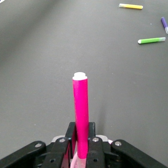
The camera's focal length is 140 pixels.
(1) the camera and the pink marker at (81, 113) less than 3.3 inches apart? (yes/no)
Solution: no
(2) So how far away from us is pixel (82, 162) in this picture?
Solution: About 6.2 inches from the camera.
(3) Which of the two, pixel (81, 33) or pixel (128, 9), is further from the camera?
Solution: Pixel (128, 9) is the more distant one.
